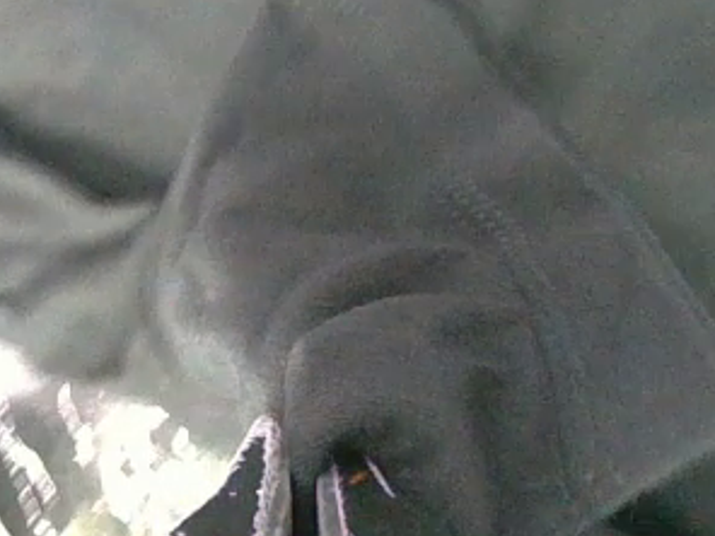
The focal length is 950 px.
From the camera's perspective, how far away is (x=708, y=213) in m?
0.228

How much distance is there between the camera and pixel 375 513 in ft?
0.335

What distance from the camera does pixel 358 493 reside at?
0.107 m

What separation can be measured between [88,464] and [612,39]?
0.273 metres

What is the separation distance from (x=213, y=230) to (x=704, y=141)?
11.6 centimetres

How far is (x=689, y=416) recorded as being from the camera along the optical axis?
0.189 meters

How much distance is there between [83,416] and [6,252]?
0.083m

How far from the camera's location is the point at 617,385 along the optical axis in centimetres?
19.1

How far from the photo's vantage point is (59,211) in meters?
0.306

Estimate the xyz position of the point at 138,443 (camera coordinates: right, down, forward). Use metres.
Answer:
(-0.086, 0.069, 0.365)

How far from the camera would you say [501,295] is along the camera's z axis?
7.51 inches

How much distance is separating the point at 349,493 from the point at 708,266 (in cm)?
15.4

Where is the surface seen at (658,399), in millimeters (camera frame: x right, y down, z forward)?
(60, 26, 190)

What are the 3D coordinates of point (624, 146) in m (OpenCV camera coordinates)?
(0.063, -0.029, 0.230)

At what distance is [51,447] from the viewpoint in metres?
0.394

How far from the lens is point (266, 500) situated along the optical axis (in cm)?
10.5

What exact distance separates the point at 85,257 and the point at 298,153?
4.67 inches
